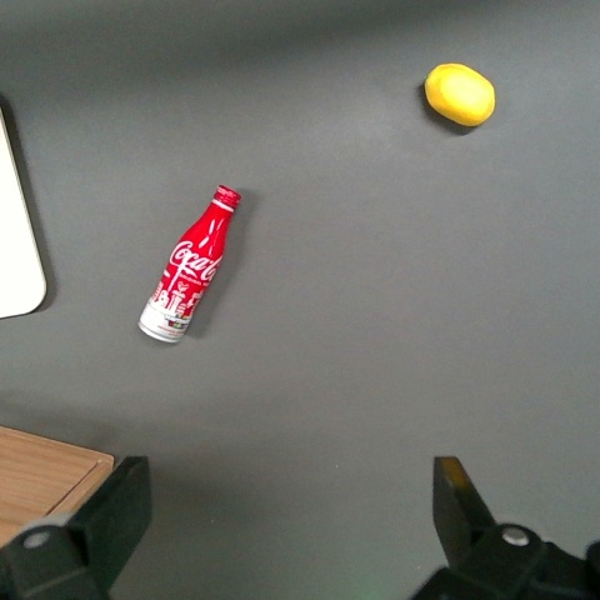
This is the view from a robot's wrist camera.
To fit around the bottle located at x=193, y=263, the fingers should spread 5 centimetres.
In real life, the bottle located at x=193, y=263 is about 19 centimetres long.
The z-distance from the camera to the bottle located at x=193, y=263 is 54 centimetres.
